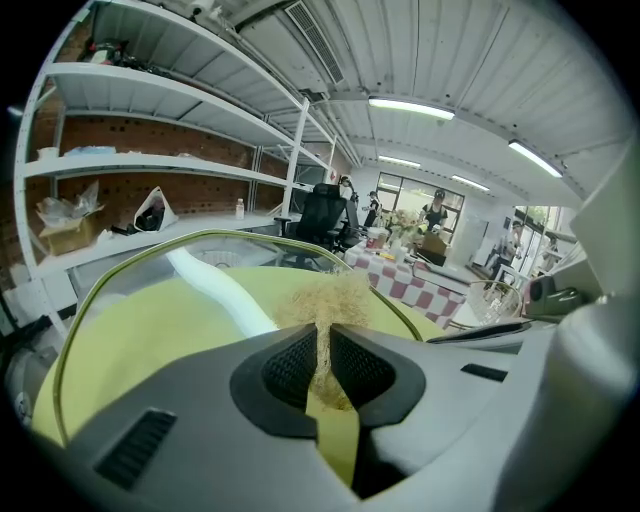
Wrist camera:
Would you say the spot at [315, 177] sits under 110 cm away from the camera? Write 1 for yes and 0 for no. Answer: 0
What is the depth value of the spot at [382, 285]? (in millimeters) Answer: 711 mm
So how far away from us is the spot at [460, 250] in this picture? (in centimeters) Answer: 457.1 cm
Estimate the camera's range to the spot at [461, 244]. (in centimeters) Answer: 451.8 cm
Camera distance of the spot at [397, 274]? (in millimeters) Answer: 676 mm
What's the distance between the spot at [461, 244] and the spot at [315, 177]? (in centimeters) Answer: 589.4 cm
